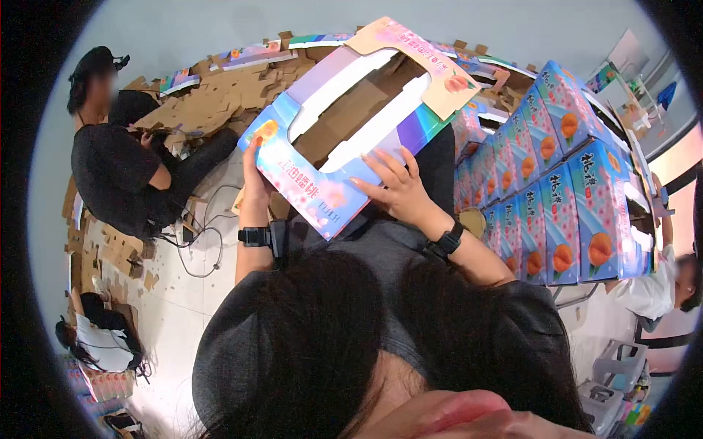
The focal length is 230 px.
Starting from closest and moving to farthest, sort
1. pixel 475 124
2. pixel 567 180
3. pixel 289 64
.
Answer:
pixel 567 180 → pixel 475 124 → pixel 289 64

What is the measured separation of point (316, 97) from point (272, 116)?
0.274 feet

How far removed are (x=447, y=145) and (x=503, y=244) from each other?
330mm

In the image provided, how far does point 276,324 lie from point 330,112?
392 millimetres

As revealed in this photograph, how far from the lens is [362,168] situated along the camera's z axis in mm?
338

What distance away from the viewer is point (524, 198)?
0.470 metres

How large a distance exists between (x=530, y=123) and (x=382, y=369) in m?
0.625

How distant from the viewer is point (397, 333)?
0.615 feet

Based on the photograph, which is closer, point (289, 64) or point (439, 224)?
point (439, 224)

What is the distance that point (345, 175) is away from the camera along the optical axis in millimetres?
335

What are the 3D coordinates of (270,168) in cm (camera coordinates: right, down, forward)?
(-16.4, -8.1, 34.2)

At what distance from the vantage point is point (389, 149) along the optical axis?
34.0 centimetres

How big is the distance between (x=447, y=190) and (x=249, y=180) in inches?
15.68

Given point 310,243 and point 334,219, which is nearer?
point 334,219

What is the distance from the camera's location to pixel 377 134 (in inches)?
13.33

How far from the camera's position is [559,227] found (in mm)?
335

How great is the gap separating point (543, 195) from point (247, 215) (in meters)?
0.614

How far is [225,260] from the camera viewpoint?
2.823 ft

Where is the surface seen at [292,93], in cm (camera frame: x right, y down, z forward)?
(-13.4, -21.5, 33.3)

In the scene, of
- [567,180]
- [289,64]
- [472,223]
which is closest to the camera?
[567,180]

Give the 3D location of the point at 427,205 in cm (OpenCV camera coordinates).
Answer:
(10.0, -2.1, 38.1)

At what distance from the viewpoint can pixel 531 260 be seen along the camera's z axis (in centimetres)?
41.7

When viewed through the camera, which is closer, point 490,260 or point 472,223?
point 490,260
